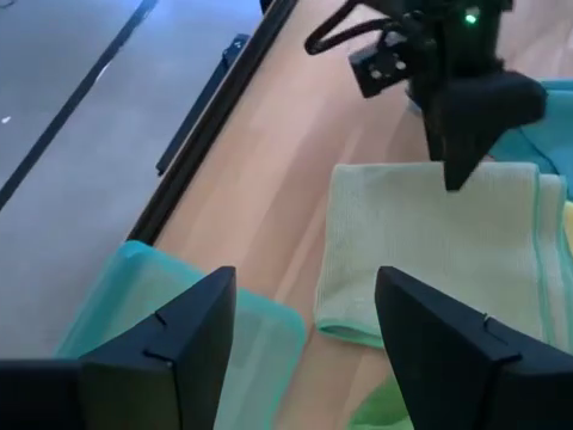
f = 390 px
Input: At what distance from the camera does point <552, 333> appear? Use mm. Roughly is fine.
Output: The camera is 310 millimeters from point <552, 333>.
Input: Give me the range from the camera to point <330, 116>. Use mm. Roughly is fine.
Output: Close to 458 millimeters.
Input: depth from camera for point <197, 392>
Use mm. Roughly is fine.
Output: Maybe 71 millimeters.
